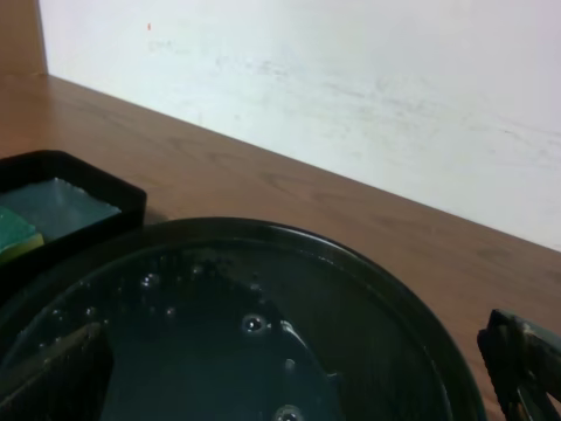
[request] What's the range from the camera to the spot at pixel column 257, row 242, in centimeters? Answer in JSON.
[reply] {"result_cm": 41.9}
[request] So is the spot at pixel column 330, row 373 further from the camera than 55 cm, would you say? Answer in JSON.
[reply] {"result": false}
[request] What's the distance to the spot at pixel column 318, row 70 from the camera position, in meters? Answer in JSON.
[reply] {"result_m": 0.599}
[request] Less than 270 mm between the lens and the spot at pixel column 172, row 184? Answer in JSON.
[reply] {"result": false}
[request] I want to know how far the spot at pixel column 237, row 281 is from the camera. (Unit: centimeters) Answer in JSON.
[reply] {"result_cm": 36.5}
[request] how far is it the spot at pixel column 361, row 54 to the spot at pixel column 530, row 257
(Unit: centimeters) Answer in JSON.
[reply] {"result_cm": 37.2}
